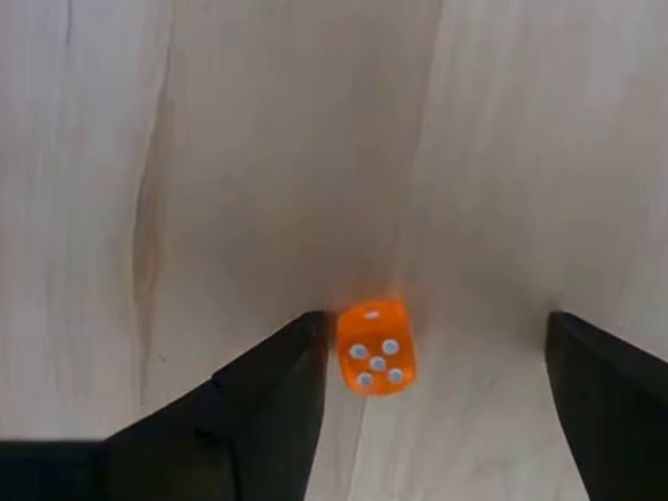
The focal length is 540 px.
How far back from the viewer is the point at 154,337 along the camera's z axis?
11.1cm

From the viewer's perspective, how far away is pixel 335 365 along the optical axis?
0.359 feet

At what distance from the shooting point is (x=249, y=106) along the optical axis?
0.097m

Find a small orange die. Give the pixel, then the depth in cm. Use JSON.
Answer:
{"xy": [376, 346], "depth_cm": 10.2}

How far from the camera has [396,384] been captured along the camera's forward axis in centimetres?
10.3

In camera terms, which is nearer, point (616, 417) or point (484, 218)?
point (616, 417)

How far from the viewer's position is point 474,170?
96mm

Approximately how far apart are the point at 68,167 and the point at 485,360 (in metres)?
0.088

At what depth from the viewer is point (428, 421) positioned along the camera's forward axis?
0.364 ft

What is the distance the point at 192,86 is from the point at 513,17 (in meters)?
0.058

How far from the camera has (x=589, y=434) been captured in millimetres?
85

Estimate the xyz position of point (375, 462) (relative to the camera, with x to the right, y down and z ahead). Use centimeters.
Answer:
(0.9, 4.5, 11.5)

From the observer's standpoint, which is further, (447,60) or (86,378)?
(86,378)

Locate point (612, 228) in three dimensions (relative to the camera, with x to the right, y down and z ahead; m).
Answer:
(0.053, -0.004, 0.097)

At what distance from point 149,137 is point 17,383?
60 millimetres

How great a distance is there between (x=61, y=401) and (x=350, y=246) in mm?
69

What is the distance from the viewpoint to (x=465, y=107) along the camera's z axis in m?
0.094
